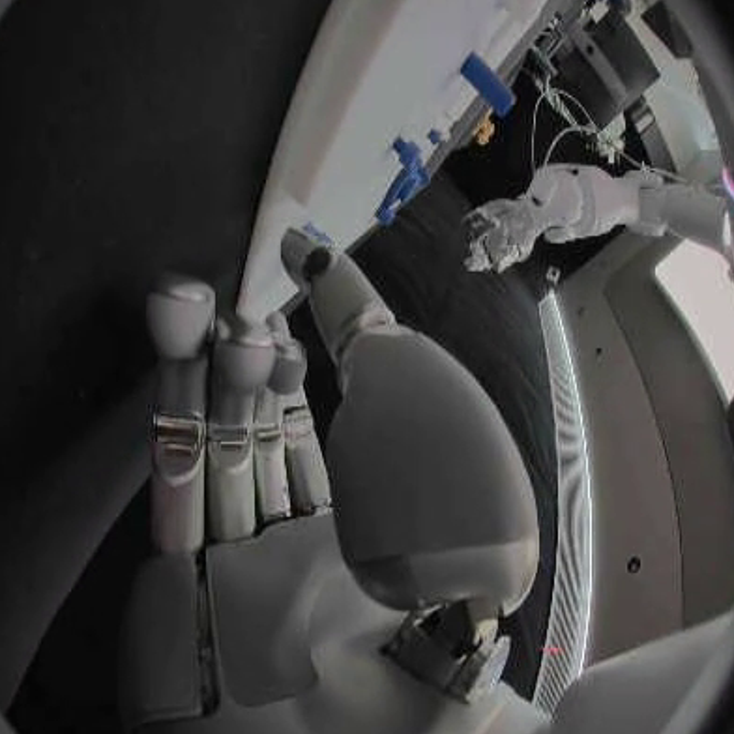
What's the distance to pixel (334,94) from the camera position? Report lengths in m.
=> 0.057
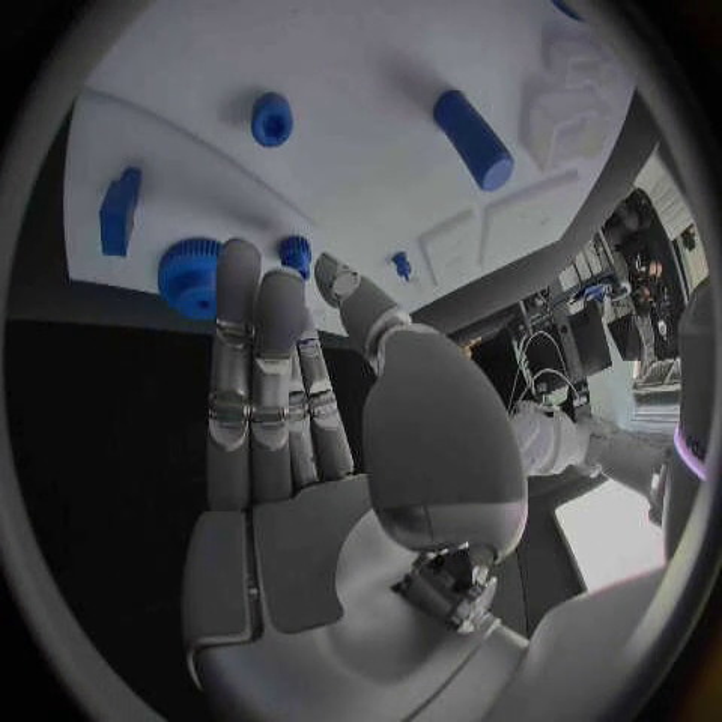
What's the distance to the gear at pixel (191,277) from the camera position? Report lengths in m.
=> 0.094
